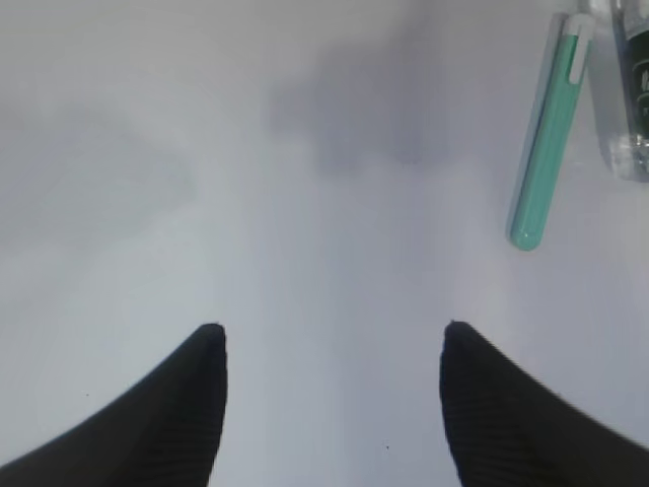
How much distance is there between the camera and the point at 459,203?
274 millimetres

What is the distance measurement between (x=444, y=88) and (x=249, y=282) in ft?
0.480

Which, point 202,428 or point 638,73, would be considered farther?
point 638,73

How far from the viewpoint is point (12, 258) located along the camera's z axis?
244 mm

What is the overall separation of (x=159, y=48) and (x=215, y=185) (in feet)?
0.234

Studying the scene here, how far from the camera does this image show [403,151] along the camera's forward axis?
26.8cm

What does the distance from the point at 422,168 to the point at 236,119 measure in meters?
0.102

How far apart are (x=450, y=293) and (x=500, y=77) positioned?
12.1 cm

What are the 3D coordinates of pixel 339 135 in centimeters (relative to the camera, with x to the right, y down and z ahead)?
(0.8, -4.8, 26.2)

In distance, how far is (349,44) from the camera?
0.259 m

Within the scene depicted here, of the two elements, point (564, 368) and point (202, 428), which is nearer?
point (202, 428)

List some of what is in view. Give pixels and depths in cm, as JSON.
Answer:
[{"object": "teal knife", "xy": [548, 133], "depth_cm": 26.9}]

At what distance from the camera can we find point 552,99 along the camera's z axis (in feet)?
0.880

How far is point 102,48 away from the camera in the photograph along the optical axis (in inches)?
9.54

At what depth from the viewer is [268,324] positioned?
265mm

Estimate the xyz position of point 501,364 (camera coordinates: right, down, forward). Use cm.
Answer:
(3.4, 2.6, 9.6)

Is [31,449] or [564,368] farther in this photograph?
[564,368]

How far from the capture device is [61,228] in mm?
246
